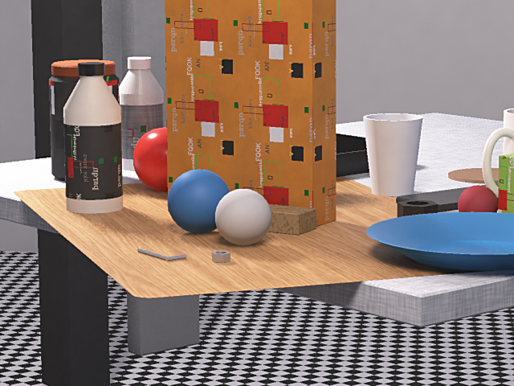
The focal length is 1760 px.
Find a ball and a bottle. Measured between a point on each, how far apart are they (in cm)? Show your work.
Ball: pixel (242, 217), depth ~ 174.0 cm
Bottle: pixel (139, 106), depth ~ 224.1 cm
Gap across the image ~ 19.1 cm
Depth gap = 224.1 - 174.0 = 50.1 cm
Straight-line distance = sqrt(gap across the image**2 + depth gap**2) = sqrt(19.1**2 + 50.1**2) = 53.6 cm
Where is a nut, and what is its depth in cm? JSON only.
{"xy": [221, 256], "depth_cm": 168.6}
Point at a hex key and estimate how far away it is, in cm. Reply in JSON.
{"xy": [161, 256], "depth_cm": 170.5}
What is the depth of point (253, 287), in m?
1.581
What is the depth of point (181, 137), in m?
1.934
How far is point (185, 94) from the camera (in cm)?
192.2
